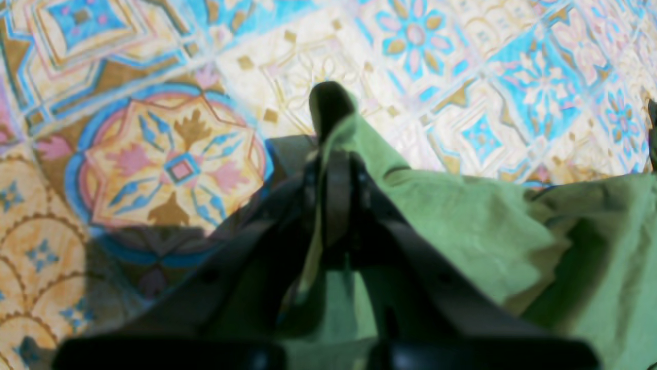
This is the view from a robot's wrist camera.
1. How far back from the lens is pixel (170, 52)? No need to be exact. Answer in a sentence.
Pixel (170, 52) is at a depth of 6 inches.
2. What's the camera's distance to the tabletop seen at (169, 164)? No need to be exact. Answer in a sentence.
From the look of it, the tabletop seen at (169, 164) is 5 inches from the camera.
3. So how far away from us is pixel (165, 84) in this picture? No need to be exact. Answer in a sentence.
The estimated depth of pixel (165, 84) from the camera is 5 inches.
4. Would pixel (364, 34) be farther from the viewpoint than pixel (101, 221)? True or false?
True
5. Check which of pixel (197, 192) and pixel (386, 113) is farther from the camera. Answer in a sentence.
As for pixel (197, 192) and pixel (386, 113), the farther away is pixel (386, 113).
6. How far into the scene is the t-shirt seen at (461, 221), counting from the camera? No need to be exact. Answer in a sentence.
Seen from the camera, the t-shirt seen at (461, 221) lies at a depth of 7 inches.
